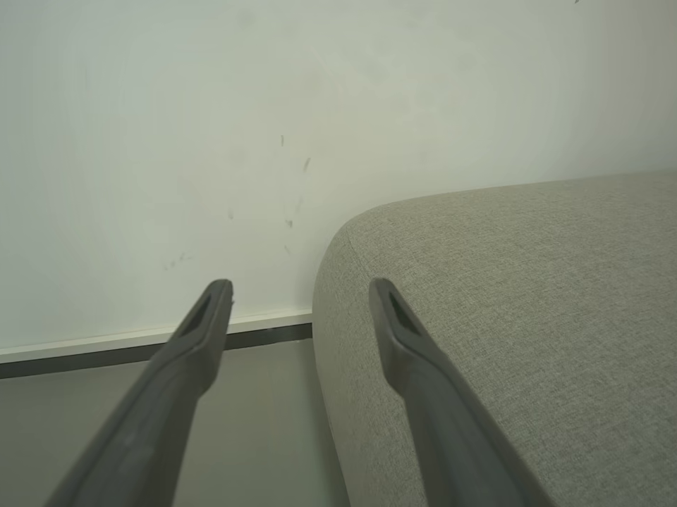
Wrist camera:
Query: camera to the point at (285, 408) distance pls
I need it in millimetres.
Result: 553 millimetres
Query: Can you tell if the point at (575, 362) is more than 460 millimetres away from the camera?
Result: nope
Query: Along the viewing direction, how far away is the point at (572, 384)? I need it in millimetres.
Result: 186 millimetres
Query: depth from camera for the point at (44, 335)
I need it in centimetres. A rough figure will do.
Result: 56 centimetres
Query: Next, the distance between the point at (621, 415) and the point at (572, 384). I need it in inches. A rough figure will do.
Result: 1 inch
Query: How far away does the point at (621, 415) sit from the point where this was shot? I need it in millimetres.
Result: 168 millimetres
